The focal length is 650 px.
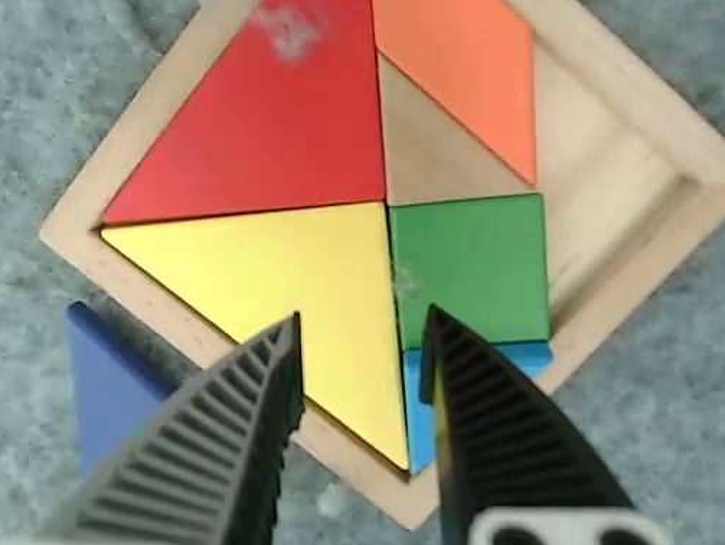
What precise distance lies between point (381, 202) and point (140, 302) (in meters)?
0.064

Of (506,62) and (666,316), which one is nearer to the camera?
(506,62)

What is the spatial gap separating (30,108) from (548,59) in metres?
0.125

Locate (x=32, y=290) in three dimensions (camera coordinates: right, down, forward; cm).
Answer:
(-8.6, 0.5, 17.1)

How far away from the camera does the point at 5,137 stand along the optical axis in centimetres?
16.3

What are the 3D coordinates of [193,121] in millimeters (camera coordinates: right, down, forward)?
(-39, -35, 151)

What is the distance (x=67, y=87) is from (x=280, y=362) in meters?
0.097

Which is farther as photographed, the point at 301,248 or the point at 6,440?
the point at 6,440

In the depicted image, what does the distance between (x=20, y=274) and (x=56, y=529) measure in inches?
4.33

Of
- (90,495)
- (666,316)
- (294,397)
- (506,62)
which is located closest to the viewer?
(90,495)

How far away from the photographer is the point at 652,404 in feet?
0.552

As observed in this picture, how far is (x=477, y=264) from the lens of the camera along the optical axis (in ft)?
0.505

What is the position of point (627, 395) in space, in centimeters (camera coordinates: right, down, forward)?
(6.8, 3.2, 16.8)

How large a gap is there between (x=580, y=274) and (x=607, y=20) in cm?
6.0

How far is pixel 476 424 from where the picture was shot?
0.097m

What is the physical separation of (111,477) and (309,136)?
0.088m

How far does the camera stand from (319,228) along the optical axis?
15.4 cm

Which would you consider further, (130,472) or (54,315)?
(54,315)

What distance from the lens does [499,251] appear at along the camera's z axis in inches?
6.01

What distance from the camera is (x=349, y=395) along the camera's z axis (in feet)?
0.538

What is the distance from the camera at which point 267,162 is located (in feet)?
0.497

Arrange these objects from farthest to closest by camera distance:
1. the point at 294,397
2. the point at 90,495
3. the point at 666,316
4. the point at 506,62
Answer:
the point at 666,316, the point at 506,62, the point at 294,397, the point at 90,495

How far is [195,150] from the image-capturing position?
15.2cm
